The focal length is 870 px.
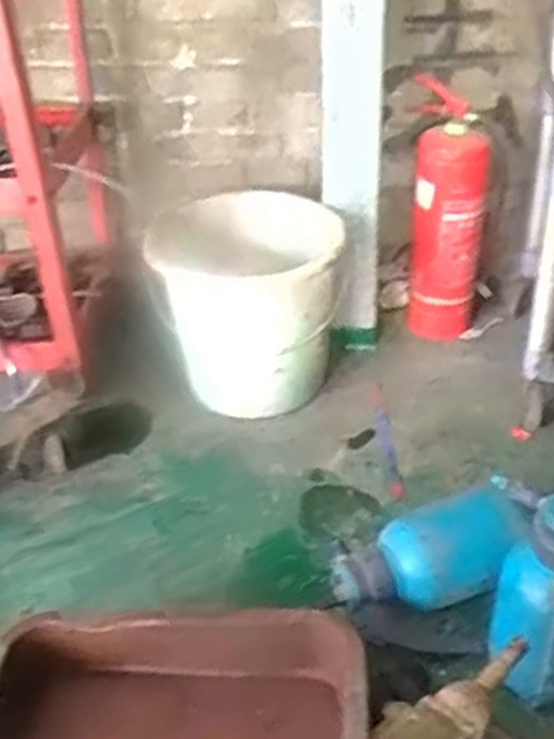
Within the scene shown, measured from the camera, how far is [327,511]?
1350 millimetres

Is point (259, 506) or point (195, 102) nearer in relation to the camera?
point (259, 506)

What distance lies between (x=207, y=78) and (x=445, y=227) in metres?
0.503

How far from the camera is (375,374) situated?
164.5 centimetres

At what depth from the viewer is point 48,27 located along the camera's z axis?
1.508 metres

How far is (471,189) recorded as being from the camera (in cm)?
157.0

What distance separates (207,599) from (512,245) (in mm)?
880

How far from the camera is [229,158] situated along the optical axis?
168.0cm

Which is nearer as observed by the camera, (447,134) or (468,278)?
(447,134)

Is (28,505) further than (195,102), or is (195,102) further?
(195,102)

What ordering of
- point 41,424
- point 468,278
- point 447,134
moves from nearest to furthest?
point 41,424 < point 447,134 < point 468,278

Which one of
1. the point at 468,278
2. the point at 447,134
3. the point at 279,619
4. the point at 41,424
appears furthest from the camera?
the point at 468,278

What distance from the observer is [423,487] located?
138.6 cm

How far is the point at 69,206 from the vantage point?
165.1 cm

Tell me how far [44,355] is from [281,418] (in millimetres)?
415

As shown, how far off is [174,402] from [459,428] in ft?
1.629

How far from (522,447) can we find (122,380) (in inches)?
28.00

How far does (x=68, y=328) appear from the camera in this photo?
147.9 centimetres

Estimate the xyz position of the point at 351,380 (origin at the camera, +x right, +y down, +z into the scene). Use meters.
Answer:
(0.142, 0.020, 1.646)

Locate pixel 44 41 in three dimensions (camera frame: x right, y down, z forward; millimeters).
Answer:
(-397, -560, 1522)

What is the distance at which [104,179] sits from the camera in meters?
1.565

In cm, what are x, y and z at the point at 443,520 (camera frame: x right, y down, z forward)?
(21.2, 19.1, 109.7)

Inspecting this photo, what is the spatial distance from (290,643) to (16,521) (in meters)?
0.545
